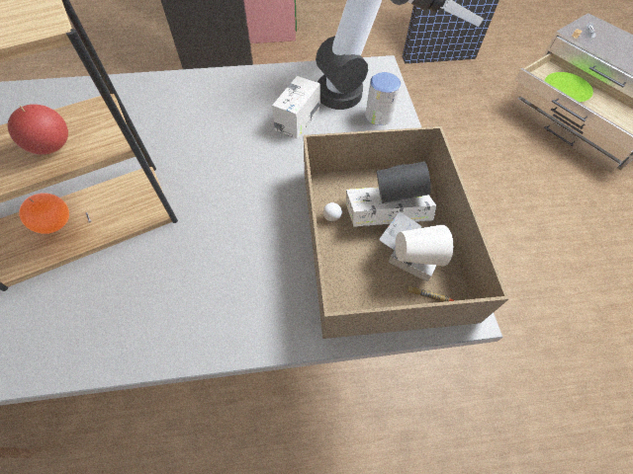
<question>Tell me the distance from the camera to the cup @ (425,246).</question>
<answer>67 cm</answer>
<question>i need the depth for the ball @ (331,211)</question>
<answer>80 cm</answer>
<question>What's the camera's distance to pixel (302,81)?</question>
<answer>95 cm</answer>
